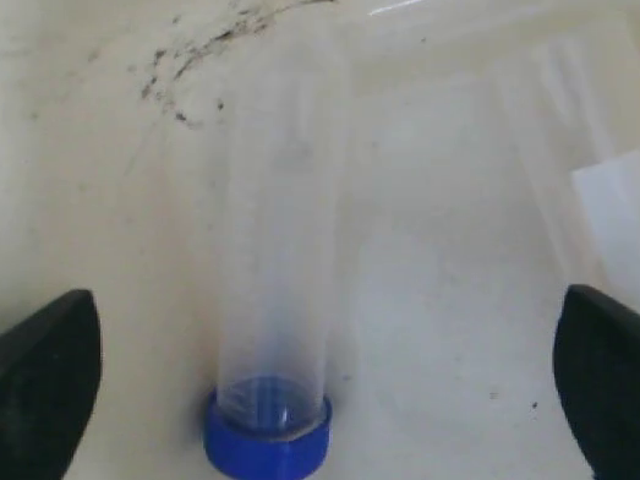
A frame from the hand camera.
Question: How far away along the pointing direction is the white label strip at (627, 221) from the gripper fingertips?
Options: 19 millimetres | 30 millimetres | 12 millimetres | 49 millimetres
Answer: 30 millimetres

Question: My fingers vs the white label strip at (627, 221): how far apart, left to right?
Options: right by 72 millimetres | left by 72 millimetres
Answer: right by 72 millimetres

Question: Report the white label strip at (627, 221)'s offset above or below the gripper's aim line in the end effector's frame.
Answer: Up by 10 millimetres

